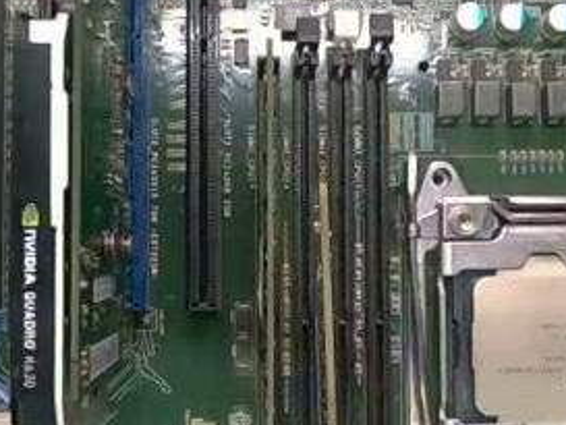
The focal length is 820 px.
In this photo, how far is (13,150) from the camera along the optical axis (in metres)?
0.165

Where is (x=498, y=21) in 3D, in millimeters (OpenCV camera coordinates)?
(61, -54, 234)

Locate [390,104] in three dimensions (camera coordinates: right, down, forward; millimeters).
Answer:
(31, -31, 236)

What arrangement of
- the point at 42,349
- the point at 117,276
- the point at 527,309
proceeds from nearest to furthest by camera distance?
the point at 42,349 → the point at 117,276 → the point at 527,309

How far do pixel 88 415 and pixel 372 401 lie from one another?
0.086 m

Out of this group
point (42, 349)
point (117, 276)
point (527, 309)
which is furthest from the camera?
point (527, 309)

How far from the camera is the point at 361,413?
230mm

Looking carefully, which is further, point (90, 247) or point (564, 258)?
point (564, 258)

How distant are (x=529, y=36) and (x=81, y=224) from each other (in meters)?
0.145

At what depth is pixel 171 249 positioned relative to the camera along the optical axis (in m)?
0.233

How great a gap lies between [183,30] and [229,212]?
5.4cm

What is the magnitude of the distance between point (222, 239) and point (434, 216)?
0.198 ft

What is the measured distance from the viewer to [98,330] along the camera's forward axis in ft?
0.582

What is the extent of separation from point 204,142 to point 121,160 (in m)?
0.035

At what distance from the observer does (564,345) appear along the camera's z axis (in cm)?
22.7

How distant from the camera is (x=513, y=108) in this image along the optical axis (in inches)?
9.12

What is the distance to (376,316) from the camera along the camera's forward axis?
231mm

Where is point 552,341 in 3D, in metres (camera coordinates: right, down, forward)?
(0.075, 0.036, 0.227)

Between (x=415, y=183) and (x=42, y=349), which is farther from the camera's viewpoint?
(x=415, y=183)

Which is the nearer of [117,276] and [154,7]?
[117,276]

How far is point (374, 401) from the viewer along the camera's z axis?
0.756ft

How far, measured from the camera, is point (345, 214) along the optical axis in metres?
0.232

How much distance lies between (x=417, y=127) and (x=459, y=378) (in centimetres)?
7.2
